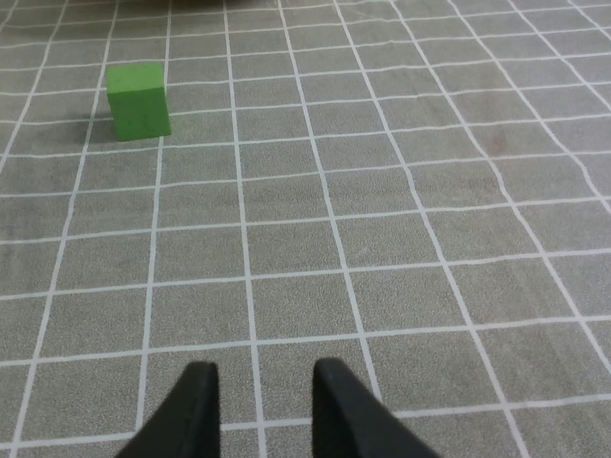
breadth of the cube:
0.033 m
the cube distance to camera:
0.352 m
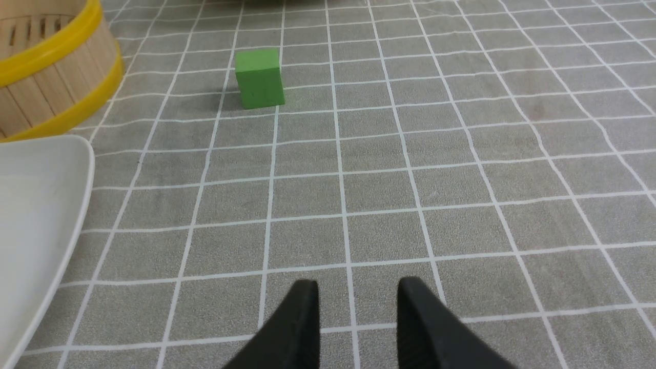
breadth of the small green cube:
0.033 m
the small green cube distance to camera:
0.353 m
